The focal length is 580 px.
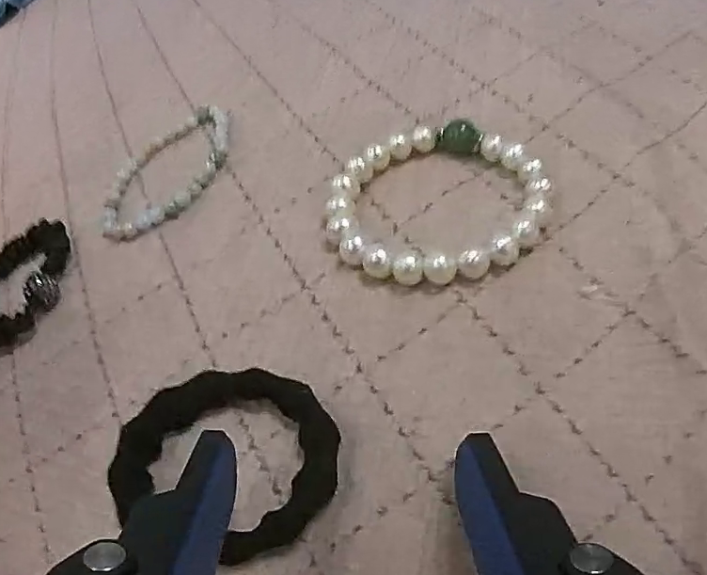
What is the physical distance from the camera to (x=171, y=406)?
0.482 feet

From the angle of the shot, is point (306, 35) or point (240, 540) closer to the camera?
point (240, 540)

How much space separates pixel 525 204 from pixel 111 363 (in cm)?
13.4

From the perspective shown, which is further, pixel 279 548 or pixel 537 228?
pixel 537 228

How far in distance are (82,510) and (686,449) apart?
153 mm

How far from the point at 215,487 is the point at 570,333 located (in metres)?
0.093

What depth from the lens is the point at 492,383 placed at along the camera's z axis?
13.7cm

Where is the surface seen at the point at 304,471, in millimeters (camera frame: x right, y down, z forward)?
(-11, 42, 128)

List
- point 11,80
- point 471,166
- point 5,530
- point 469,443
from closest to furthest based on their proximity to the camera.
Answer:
1. point 469,443
2. point 5,530
3. point 471,166
4. point 11,80

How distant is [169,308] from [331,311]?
0.052 metres

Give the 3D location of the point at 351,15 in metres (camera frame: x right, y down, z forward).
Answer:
(-0.001, -0.135, 0.266)

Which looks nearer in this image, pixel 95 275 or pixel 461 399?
pixel 461 399

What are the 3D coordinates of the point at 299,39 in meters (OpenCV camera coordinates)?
(-0.026, -0.119, 0.261)

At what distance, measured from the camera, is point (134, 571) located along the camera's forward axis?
0.237ft

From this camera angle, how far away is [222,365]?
0.512 ft

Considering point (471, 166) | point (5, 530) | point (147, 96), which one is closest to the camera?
point (5, 530)

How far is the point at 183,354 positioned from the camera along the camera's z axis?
161 mm

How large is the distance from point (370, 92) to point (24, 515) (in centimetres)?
19.3

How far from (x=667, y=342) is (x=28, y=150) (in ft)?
0.953

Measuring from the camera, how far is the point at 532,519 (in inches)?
3.39

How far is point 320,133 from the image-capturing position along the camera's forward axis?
0.693ft

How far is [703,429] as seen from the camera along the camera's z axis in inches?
4.54

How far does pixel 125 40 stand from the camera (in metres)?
0.314
